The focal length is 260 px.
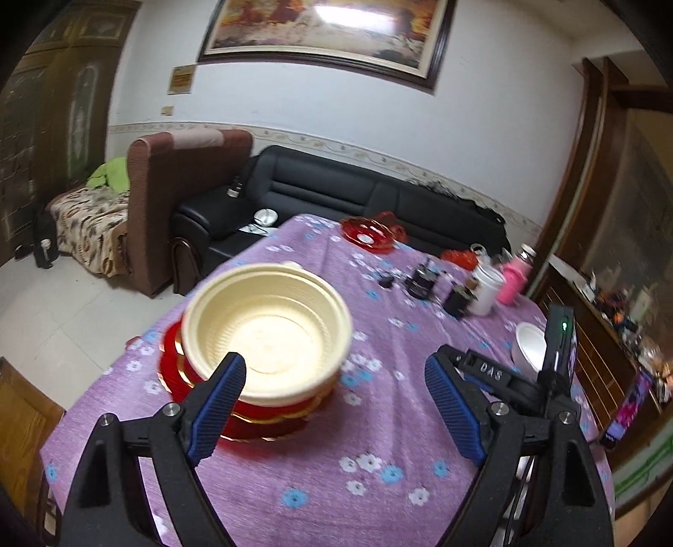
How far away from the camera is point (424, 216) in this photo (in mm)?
1511

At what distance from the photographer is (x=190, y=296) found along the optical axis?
0.362 metres

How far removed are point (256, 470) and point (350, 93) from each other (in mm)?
1926

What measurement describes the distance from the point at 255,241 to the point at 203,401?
1.343m

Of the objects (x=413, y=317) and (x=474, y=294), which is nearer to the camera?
(x=413, y=317)

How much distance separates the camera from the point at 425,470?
0.230 meters

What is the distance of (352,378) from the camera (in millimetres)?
332

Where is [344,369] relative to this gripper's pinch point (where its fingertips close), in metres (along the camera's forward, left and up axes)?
(0.213, -0.012, -0.083)

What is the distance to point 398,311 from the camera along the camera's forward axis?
491mm

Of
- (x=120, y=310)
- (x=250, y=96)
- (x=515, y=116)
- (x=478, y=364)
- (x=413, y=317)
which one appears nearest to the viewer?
(x=478, y=364)

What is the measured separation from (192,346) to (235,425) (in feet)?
0.252

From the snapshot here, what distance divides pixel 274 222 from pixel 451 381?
5.091ft

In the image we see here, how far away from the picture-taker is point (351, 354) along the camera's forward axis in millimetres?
370

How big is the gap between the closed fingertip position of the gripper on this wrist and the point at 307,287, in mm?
138

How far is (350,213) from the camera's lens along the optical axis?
1.539 m

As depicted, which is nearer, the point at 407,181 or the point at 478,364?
the point at 478,364

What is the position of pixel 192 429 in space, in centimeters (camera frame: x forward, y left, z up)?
(6.2, 4.5, -4.6)

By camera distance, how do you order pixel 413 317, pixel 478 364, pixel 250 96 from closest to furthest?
pixel 478 364
pixel 413 317
pixel 250 96

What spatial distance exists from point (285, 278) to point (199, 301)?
9.1cm

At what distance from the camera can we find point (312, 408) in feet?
0.703

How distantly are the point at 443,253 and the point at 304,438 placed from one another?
57.18 inches

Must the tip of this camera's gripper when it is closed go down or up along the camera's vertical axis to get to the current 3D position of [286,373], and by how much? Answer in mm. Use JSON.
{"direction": "down", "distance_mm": 49}

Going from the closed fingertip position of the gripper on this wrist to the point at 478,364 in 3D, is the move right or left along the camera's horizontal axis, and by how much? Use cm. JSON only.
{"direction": "right", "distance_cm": 12.1}

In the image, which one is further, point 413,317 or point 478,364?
point 413,317

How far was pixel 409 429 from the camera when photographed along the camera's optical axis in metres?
0.279

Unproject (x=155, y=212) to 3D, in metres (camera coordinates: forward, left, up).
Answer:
(1.045, 0.915, 0.361)

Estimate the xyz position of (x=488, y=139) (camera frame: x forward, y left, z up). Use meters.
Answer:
(1.383, -1.074, 1.014)
